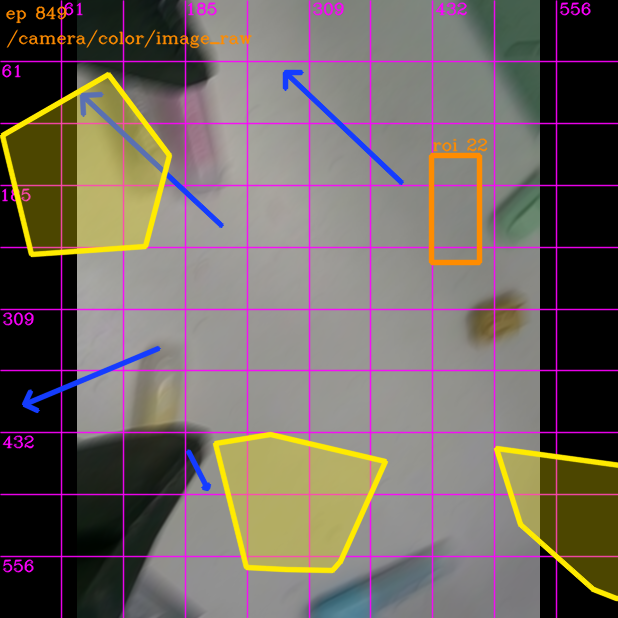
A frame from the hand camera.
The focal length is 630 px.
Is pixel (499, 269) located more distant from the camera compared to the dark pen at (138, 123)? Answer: yes
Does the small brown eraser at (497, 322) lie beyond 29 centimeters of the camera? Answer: yes
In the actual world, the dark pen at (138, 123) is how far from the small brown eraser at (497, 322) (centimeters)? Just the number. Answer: 26.2
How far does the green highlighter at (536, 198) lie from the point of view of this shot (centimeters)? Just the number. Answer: 39.7
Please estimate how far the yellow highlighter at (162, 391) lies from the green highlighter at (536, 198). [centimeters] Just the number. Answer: 25.7
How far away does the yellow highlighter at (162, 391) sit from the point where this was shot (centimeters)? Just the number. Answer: 35.3
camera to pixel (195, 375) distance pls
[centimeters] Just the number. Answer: 37.0
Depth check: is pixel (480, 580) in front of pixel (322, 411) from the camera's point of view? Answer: no
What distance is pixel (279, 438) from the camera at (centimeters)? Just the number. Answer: 40.7
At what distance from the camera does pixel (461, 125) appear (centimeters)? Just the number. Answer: 37.7
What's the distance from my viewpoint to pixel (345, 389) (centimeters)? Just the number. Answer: 41.2
